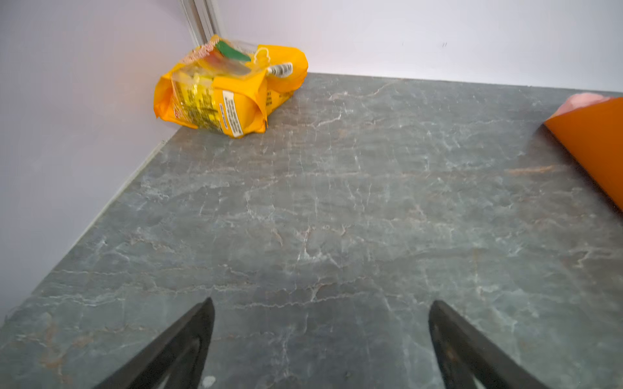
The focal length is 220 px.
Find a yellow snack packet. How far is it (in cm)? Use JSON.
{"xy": [221, 91], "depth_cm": 23.1}
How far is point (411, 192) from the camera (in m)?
0.222
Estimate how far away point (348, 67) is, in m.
0.394
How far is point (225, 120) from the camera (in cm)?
25.4
